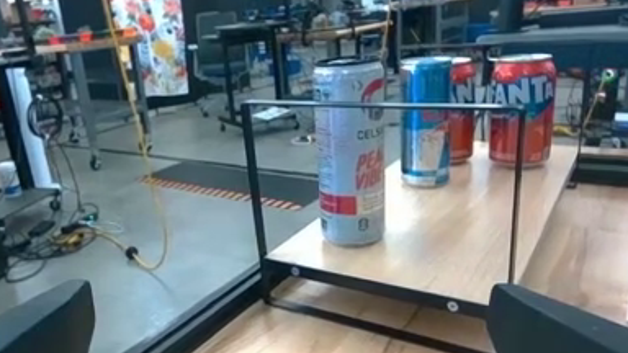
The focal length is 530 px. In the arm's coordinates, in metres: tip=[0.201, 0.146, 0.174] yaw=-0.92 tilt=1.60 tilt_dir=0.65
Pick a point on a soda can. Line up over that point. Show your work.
Soda can: at (347, 77)
Spot straight below the gripper: below the image
Error right in the image ≈ 0.069 m
Error up in the image ≈ 0.327 m
Image right, in the arm's axes = (cos(yaw), sin(yaw)) = (cos(-0.92), sin(-0.92)) = (0.606, -0.796)
Image up, in the arm's axes = (-sin(yaw), cos(yaw)) = (0.796, 0.606)
Move = error right * image right + error up * image up = 0.069 * (0.606, -0.796) + 0.327 * (0.796, 0.606) = (0.302, 0.143) m
Goal = tip + move = (0.201, 0.146) + (0.302, 0.143) = (0.503, 0.289) m
Length of the move = sqrt(0.302^2 + 0.143^2) = 0.334 m
Lined up to begin with (within 0.02 m)? 0.334 >= 0.02, so no
